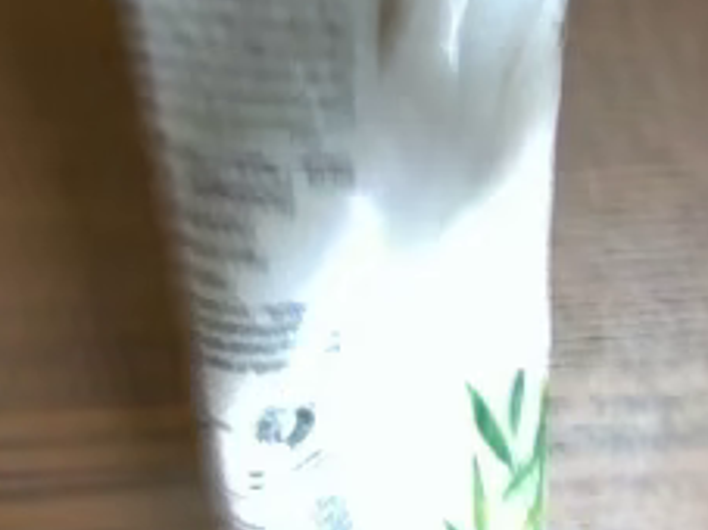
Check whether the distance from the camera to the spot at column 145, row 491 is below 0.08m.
No
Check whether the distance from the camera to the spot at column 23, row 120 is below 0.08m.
No
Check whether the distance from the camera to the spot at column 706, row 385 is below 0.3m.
Yes
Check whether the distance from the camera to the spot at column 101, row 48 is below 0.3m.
Yes
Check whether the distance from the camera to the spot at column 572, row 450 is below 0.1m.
No
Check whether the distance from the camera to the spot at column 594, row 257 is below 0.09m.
No
